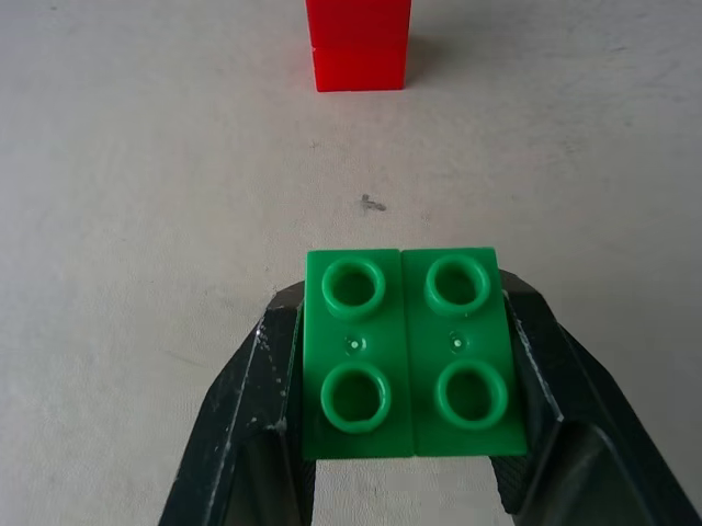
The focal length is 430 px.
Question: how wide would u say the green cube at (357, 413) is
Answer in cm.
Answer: Around 1.6 cm.

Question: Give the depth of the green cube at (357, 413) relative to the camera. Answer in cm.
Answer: Around 6.6 cm.

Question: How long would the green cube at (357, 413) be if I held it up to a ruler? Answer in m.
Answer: Around 0.032 m.

